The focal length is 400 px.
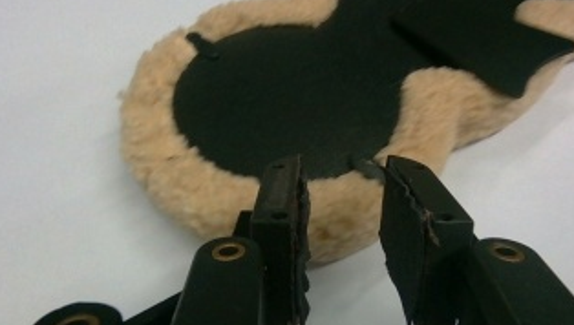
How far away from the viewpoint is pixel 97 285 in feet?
0.462

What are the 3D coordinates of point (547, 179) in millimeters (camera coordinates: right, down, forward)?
(110, 7, 161)

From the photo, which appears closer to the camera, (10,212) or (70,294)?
(70,294)

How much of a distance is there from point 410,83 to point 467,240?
0.096m

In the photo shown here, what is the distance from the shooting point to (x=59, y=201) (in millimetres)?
163

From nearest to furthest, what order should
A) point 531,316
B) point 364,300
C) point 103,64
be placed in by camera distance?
1. point 531,316
2. point 364,300
3. point 103,64

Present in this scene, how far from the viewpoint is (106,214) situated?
0.159 meters

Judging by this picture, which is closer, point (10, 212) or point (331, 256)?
point (331, 256)

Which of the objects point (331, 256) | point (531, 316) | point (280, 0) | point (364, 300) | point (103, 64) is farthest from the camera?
point (103, 64)

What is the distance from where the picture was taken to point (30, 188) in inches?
6.57

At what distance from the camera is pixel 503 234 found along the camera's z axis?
146 millimetres

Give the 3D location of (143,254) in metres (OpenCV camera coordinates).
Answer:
(-0.053, 0.034, 0.148)

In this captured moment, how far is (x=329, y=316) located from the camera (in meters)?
0.131

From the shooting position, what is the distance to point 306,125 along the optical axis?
139 mm

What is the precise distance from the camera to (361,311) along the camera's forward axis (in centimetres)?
13.2

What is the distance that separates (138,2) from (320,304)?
212 mm

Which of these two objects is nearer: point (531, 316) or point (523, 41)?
point (531, 316)

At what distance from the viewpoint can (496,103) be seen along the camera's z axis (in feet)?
0.495

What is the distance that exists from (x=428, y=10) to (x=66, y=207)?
0.592 ft

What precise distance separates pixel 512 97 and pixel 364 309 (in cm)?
9.7

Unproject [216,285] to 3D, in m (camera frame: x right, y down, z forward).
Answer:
(-0.011, 0.020, 0.064)

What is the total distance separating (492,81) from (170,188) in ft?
0.407

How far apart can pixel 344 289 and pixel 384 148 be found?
0.051 metres
